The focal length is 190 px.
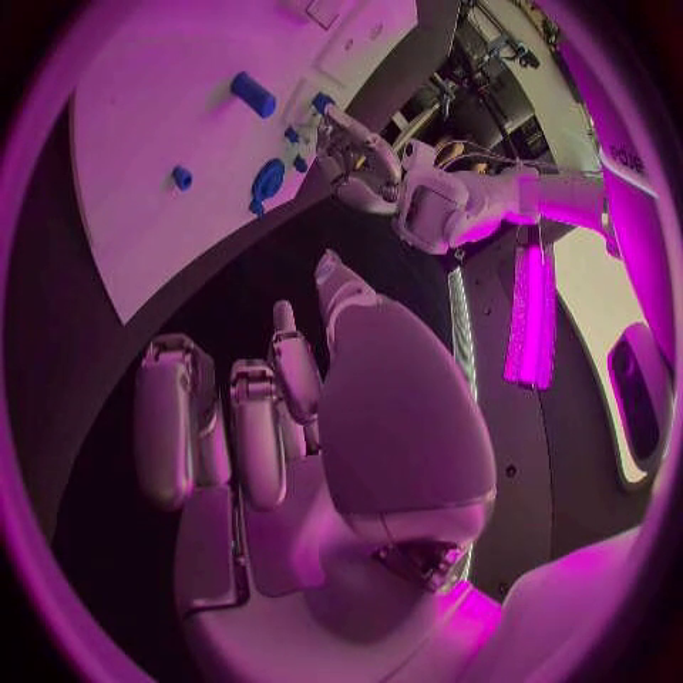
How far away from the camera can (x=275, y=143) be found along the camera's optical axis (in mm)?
196

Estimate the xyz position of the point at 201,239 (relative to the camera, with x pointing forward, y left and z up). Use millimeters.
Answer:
(210, 182, 110)

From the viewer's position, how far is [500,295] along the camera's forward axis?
1594 mm

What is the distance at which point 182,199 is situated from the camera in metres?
0.13

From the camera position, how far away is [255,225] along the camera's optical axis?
0.35 m

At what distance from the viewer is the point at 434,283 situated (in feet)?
6.58

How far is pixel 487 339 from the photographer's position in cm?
154.9

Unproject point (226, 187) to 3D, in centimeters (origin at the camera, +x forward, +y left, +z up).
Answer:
(18.2, 13.1, 14.9)

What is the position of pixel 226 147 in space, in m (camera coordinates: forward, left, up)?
(0.131, 0.104, 0.149)

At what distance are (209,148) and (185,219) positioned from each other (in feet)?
0.23

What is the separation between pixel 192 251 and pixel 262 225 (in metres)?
0.21

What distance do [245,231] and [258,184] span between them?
0.414 feet

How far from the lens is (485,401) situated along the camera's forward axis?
1.32 m

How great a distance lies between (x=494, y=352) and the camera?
1430 millimetres

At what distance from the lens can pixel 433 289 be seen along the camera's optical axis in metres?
1.93
